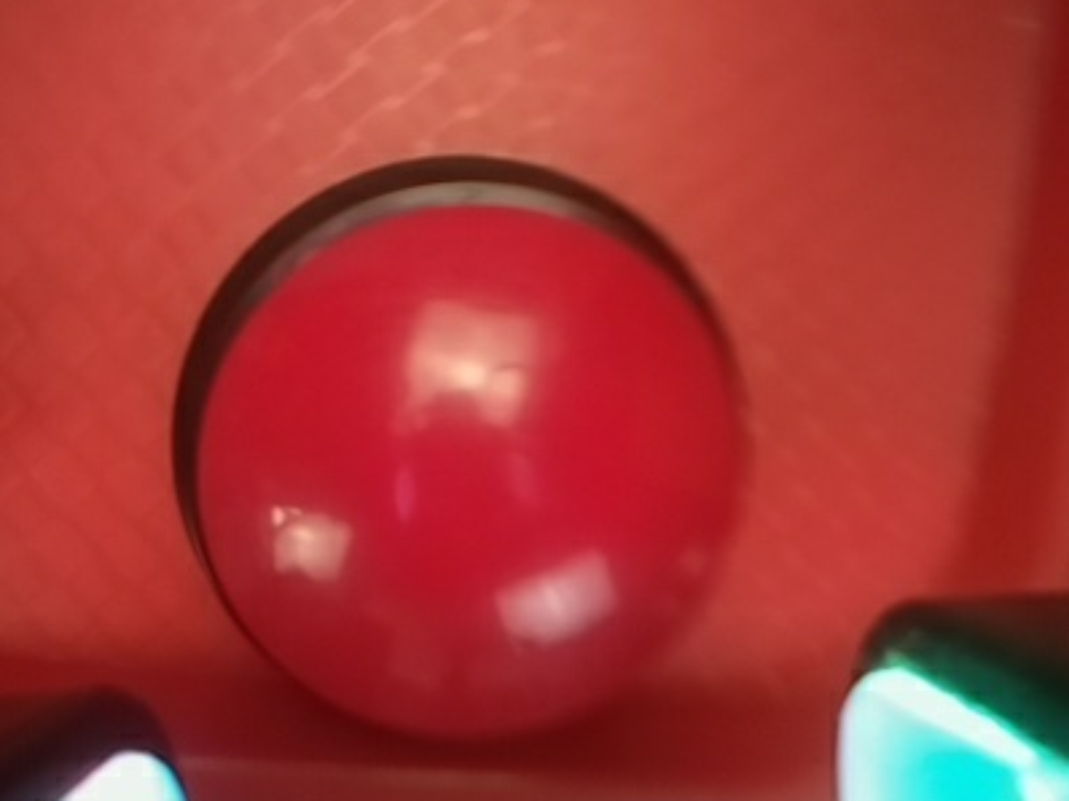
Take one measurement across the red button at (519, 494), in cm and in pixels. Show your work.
Actual size ≈ 7.7 cm
Edges: (246, 256), (675, 630)
Apparent size = √((675 - 246)² + (630 - 256)²) = 569 px
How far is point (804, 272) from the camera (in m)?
0.149
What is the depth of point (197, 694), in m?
0.142
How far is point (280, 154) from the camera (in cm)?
13.5
